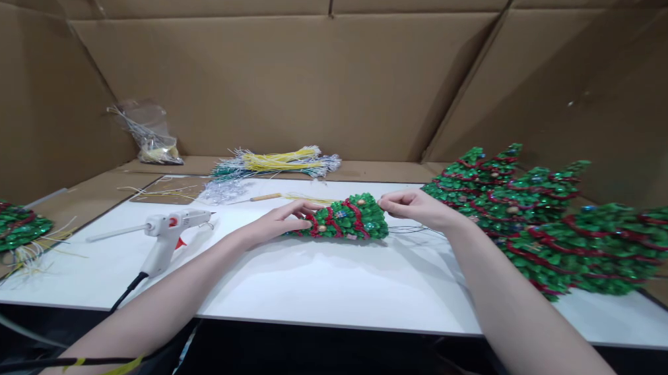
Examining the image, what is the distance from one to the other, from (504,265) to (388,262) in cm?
12.7

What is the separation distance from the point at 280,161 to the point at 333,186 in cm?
17.3

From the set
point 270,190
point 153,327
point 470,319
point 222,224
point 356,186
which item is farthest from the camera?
point 356,186

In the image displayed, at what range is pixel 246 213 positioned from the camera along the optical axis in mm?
395

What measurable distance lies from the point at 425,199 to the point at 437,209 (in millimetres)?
24

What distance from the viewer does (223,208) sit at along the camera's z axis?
0.397 meters

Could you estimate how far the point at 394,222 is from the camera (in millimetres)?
422

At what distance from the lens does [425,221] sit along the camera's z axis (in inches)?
12.48

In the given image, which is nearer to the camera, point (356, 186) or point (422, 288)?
point (422, 288)

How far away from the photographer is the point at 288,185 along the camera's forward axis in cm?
51.9

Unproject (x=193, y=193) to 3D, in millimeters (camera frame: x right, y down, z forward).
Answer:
(-330, 18, 427)

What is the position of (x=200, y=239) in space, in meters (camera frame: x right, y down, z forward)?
(-0.226, 0.119, 0.309)

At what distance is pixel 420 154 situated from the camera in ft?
2.395

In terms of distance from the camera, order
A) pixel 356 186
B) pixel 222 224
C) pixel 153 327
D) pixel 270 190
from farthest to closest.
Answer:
pixel 356 186 → pixel 270 190 → pixel 222 224 → pixel 153 327

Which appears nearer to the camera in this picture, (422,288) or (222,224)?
(422,288)

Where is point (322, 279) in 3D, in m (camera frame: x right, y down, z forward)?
(-0.017, 0.170, 0.283)

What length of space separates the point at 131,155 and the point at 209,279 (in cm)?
67.4

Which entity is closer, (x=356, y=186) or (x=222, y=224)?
(x=222, y=224)

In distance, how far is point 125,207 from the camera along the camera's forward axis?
354 mm

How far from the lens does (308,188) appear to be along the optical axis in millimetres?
518

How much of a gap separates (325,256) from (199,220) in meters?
0.216

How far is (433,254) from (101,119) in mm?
897

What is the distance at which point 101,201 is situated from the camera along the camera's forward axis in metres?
0.352
